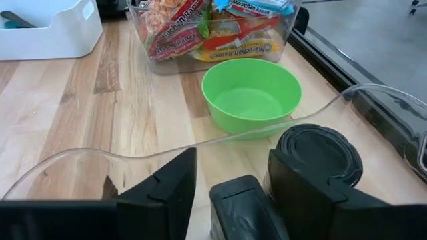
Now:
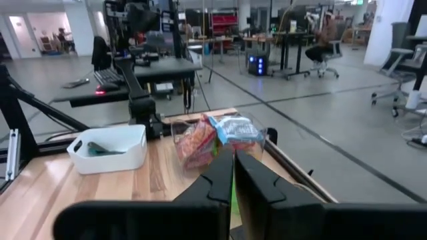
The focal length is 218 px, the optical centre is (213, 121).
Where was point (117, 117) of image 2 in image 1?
hidden
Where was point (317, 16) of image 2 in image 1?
out of view
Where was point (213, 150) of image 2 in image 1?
[202, 26]
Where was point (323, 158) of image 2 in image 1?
hidden
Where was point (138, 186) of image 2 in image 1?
[76, 83]
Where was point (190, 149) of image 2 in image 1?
[159, 21]
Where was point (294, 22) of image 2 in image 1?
out of view
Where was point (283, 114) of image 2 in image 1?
hidden
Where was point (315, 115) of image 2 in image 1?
[337, 25]
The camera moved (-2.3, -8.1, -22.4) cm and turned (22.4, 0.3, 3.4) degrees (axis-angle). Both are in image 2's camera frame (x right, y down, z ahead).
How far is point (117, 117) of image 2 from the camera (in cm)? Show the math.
Match in image 1: hidden, so can't triangulate
Estimated depth ~ 300.8 cm
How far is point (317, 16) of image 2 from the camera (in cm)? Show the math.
Match in image 1: out of view, so can't triangulate
Estimated depth ~ 466.6 cm
